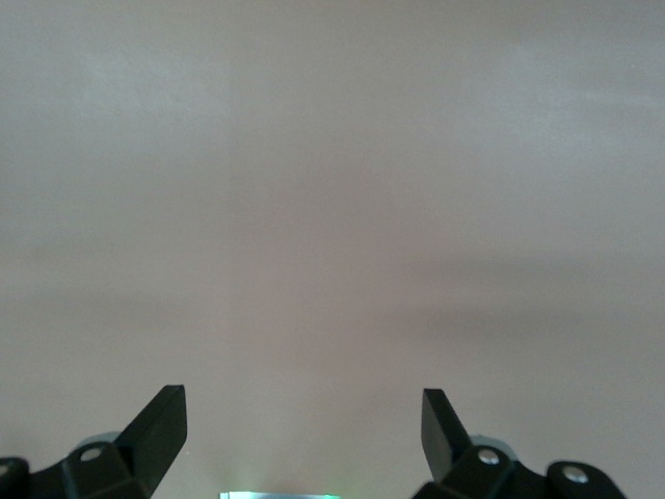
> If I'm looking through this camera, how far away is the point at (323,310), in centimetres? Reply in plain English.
Measured from the camera, the point at (323,310) is 57.6 centimetres away.
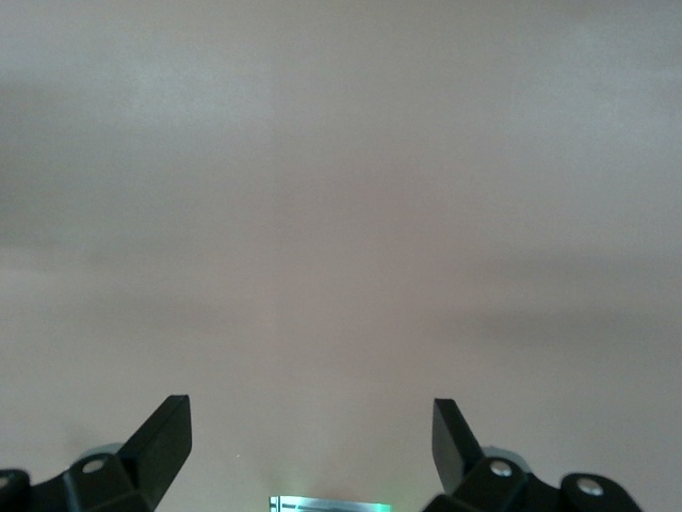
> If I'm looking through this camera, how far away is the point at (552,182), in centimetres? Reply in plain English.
Measured from the camera, the point at (552,182) is 51.3 centimetres away.
